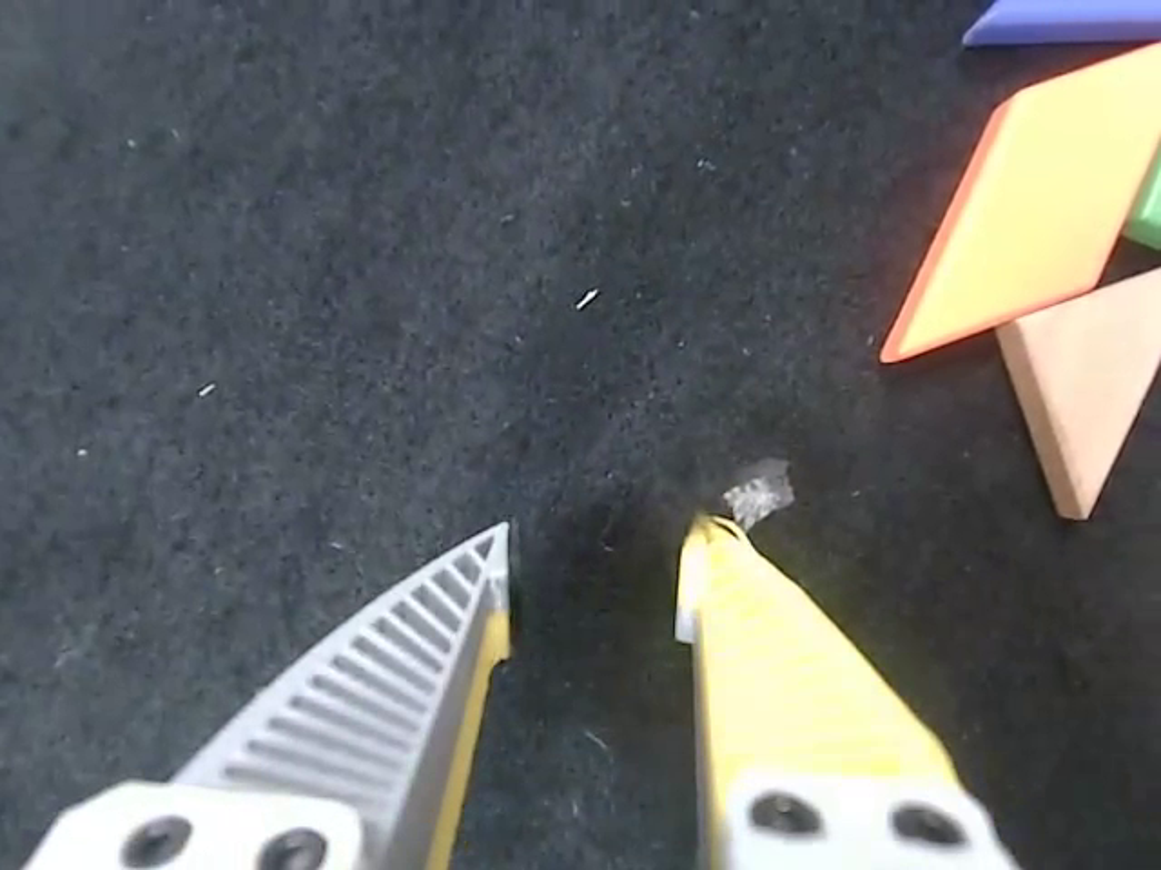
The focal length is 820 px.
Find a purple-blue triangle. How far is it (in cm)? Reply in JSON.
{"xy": [998, 31], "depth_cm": 14.0}
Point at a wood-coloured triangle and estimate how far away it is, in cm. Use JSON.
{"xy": [1082, 357], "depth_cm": 13.4}
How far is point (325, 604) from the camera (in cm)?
14.5
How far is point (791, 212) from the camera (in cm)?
14.5
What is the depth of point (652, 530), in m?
0.144
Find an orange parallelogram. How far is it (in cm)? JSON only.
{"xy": [1045, 194], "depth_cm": 13.4}
